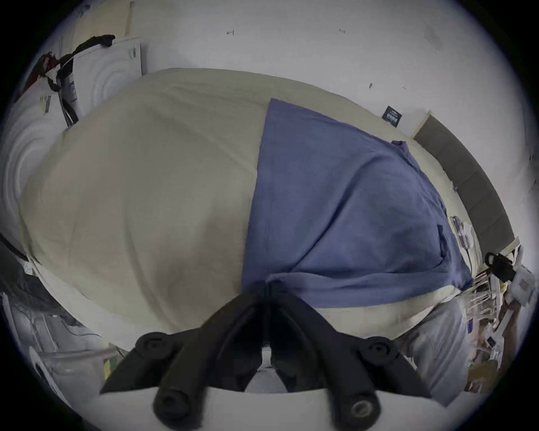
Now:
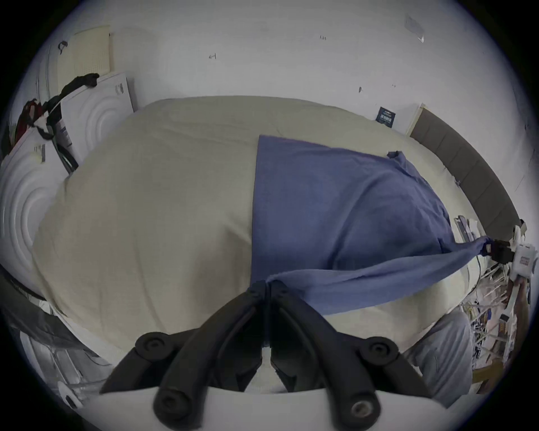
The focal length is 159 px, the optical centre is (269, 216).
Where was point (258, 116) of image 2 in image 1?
[269, 87]
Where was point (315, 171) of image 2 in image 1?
[323, 135]
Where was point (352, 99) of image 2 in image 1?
[361, 93]
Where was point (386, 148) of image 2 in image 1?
[390, 138]
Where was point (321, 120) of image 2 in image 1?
[330, 102]
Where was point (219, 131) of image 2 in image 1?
[230, 91]
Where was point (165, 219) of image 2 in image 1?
[164, 150]
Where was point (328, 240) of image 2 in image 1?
[336, 189]
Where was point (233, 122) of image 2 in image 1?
[244, 87]
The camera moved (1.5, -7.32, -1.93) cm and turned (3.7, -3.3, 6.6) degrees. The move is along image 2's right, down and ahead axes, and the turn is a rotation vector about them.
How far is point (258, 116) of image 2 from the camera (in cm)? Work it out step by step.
Same point in image 1: (269, 87)
Lens distortion: too large to triangulate
Estimated depth ≈ 50.0 cm
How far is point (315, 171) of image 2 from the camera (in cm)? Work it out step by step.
Same point in image 1: (323, 135)
Lens distortion: too large to triangulate
Estimated depth ≈ 32.9 cm
